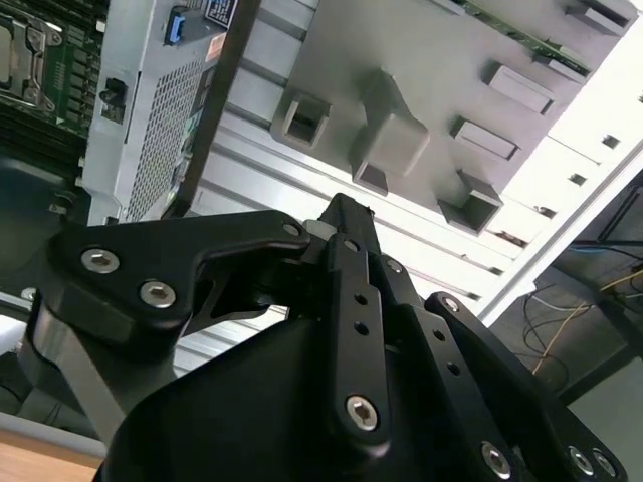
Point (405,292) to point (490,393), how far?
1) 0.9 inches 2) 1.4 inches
2
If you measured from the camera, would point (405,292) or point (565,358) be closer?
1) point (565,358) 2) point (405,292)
2
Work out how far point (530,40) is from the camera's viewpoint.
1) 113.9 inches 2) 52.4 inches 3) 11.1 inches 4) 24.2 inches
3
